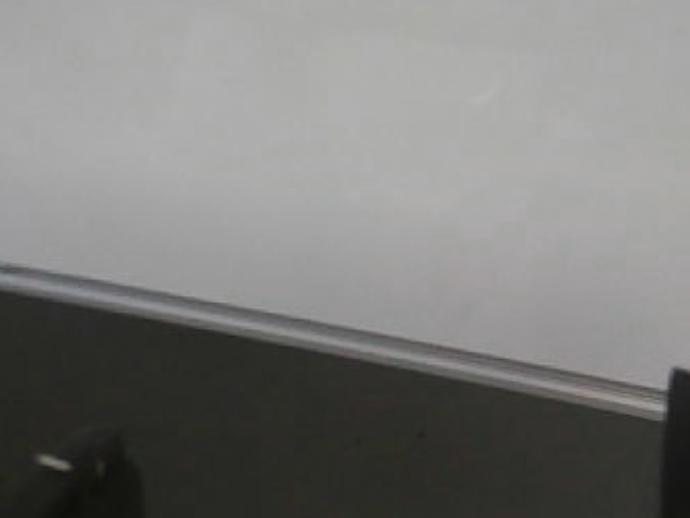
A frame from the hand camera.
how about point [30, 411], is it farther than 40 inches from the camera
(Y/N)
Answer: Y
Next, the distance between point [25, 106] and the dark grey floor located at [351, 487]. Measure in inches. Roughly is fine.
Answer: 31 inches
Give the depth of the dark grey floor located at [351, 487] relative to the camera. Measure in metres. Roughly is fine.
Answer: 1.12 metres
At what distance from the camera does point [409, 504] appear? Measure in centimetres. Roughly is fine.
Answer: 110 centimetres
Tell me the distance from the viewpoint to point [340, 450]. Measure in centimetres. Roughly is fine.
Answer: 114 centimetres
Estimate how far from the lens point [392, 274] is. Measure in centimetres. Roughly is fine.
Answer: 42 centimetres
